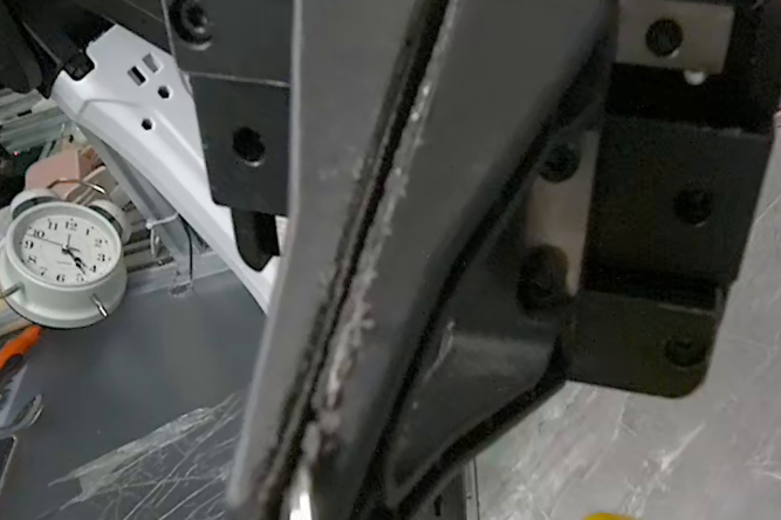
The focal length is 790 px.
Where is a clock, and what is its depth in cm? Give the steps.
Position in the image: (63, 276)
Edge pixels: (53, 327), (74, 202)
Size in pixels = sqrt((74 - 53)**2 + (327 - 202)**2) = 127 px
True size ~ 11.9 cm
Depth = focal length * true size / size in pixels = 790 * 11.9 / 127 = 74.0 cm
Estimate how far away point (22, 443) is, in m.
0.72
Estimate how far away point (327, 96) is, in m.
0.10
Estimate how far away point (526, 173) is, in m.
0.10
